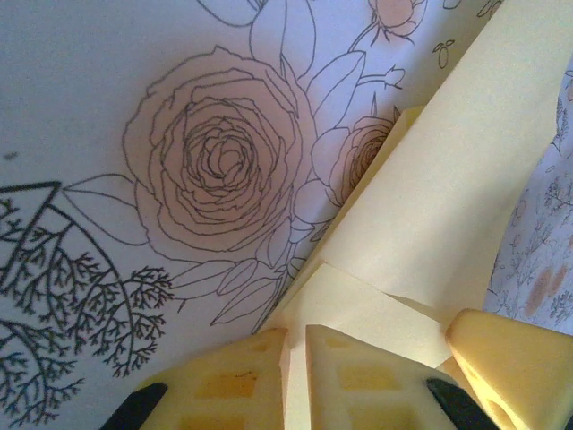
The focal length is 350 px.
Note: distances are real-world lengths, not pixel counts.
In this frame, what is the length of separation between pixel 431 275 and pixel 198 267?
9.0 cm

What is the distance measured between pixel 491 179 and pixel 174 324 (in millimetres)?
125

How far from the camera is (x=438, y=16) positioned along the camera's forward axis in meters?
0.091

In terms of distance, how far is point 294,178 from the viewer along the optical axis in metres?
0.079

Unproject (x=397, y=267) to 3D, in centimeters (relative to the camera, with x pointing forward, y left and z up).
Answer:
(11.2, -3.4, -1.7)

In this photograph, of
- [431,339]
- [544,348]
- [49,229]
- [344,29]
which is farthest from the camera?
[431,339]

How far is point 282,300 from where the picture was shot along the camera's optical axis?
8.9cm

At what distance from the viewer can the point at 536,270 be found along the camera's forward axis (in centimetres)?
22.2

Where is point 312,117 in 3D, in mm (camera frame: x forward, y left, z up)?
(76, -5, 21)

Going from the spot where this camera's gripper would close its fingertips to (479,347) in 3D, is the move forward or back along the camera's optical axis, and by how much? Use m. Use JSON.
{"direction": "forward", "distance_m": 0.023}

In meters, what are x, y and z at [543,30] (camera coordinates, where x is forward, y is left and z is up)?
(0.120, -0.088, 0.064)

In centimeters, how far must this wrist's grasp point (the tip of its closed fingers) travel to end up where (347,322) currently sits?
1.9

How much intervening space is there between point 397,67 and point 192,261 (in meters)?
0.068

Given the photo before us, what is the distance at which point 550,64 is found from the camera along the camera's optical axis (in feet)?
0.435

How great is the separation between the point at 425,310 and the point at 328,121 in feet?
0.284

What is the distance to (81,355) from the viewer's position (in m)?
0.062

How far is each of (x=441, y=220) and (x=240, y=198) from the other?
0.259ft

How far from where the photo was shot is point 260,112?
6.9cm

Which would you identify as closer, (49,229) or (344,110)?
(49,229)

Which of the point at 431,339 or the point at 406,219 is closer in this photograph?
the point at 406,219

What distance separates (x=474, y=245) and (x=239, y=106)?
122mm

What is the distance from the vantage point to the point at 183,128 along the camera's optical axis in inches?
2.38

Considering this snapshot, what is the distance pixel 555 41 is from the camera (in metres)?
0.128

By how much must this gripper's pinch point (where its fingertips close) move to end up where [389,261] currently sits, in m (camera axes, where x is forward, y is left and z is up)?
(0.014, -0.029, 0.020)

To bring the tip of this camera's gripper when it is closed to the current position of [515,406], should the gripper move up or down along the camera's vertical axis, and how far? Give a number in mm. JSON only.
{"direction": "down", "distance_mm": 22}

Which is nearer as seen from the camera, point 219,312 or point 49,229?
point 49,229

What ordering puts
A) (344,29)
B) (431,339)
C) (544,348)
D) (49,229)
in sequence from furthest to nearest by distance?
1. (431,339)
2. (544,348)
3. (344,29)
4. (49,229)
